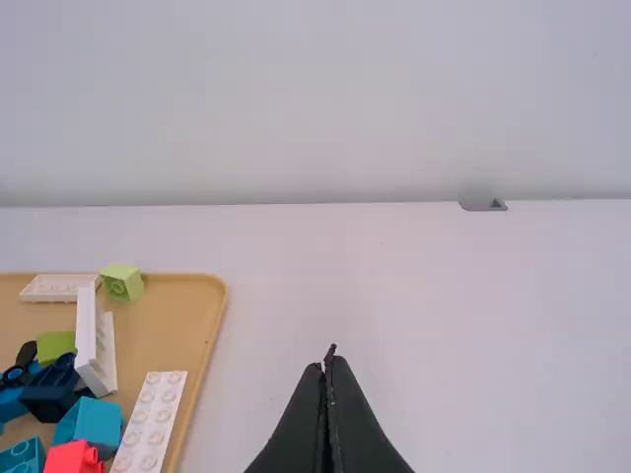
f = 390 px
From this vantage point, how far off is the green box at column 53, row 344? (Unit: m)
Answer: 0.297m
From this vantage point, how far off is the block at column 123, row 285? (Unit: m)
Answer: 0.375m
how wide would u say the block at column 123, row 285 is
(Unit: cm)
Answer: 3.8cm
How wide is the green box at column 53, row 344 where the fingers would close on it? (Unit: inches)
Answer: 1.0in
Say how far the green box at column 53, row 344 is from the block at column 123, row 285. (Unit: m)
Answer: 0.087m
